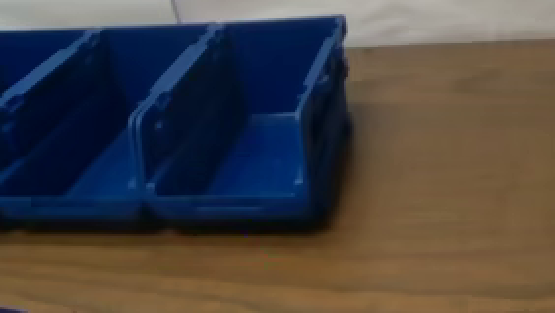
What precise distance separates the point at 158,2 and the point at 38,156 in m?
0.240

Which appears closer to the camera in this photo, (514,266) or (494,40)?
(514,266)

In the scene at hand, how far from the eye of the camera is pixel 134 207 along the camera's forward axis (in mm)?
399

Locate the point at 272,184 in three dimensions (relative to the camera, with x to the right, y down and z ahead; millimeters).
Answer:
(-1, 18, 442)

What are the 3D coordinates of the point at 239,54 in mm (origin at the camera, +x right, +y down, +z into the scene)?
(-27, -78, 502)

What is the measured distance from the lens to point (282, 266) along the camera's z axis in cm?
37.7

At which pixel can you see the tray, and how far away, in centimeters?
(93, 140), 51.0 centimeters

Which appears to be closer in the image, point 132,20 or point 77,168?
point 77,168

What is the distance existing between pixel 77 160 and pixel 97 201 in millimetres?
92

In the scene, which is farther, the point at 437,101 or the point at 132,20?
the point at 132,20

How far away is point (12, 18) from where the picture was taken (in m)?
0.697

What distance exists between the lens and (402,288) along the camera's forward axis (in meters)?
0.342

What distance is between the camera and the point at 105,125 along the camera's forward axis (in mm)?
523

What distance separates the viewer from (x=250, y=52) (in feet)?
1.643

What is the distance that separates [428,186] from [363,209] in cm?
4.6

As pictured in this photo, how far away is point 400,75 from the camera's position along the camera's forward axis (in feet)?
1.821

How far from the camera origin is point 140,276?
395 mm

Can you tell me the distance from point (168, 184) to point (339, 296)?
0.126 m
